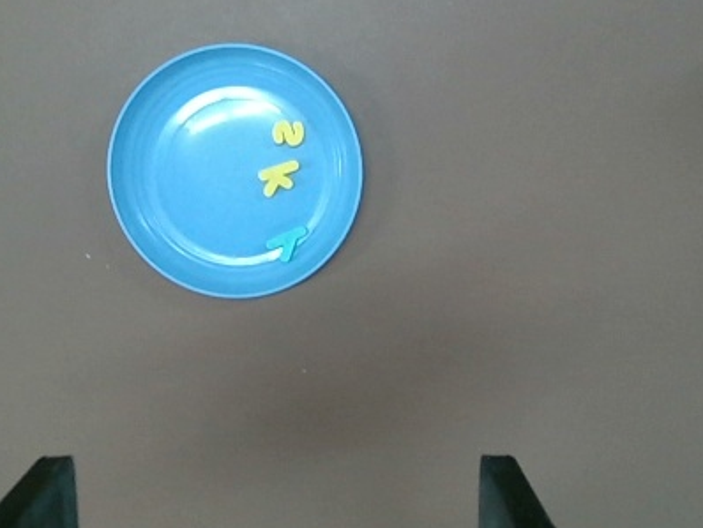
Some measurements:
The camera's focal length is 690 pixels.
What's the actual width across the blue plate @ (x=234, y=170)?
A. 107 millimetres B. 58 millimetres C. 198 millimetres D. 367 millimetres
C. 198 millimetres
